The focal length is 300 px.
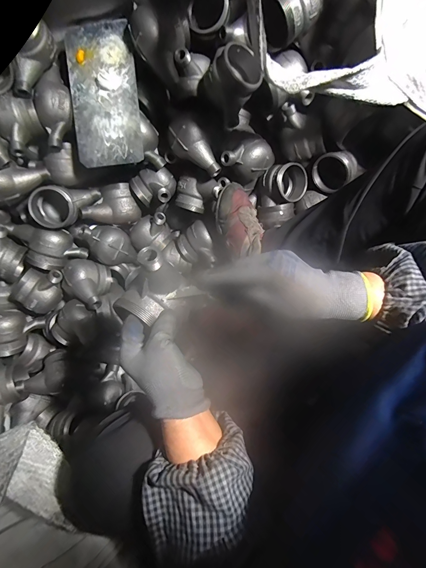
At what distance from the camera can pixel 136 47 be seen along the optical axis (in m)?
0.501

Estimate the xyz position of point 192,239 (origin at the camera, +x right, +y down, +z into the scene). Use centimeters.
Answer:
(-4.3, -9.5, 63.5)

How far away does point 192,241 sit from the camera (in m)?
0.636

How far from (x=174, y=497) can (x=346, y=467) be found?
15.3 cm

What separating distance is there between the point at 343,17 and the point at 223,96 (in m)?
0.256

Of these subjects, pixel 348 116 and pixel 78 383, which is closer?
pixel 348 116

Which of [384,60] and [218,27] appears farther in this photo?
[218,27]

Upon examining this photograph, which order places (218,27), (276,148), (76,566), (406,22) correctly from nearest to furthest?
1. (76,566)
2. (406,22)
3. (218,27)
4. (276,148)

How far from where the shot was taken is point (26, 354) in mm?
638

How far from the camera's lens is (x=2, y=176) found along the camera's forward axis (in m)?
0.520

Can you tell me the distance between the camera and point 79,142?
0.540 metres

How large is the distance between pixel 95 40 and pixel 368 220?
53.7 cm

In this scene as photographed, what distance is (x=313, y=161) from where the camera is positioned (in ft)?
1.967

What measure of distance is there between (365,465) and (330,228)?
0.318 m

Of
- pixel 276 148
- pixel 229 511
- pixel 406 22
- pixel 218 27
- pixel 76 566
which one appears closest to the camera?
pixel 229 511

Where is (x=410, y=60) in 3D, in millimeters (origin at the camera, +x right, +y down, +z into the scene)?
(281, -317, 427)

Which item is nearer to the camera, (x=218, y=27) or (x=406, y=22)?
(x=406, y=22)

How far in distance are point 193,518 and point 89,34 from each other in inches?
27.67

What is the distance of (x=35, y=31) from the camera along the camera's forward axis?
0.484 m

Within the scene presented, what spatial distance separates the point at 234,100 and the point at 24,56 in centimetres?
34.2

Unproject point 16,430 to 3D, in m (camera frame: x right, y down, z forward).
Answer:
(-0.211, 0.157, 0.324)

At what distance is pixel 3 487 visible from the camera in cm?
25.9

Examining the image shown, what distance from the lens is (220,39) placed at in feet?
1.687
